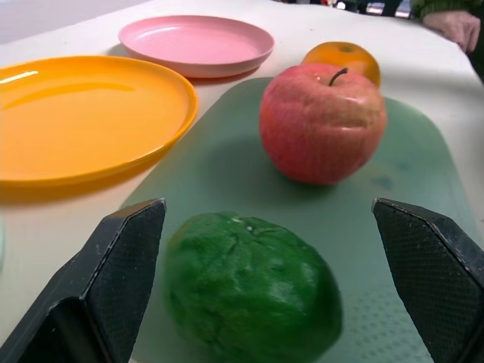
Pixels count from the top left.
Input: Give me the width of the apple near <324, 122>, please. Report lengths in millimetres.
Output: Maybe 74 mm.
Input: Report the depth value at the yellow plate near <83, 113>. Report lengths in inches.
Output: 10.5 in or so.
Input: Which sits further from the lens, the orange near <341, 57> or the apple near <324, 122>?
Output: That would be the orange.
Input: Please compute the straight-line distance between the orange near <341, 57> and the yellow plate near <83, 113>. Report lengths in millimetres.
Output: I'd say 234 mm.
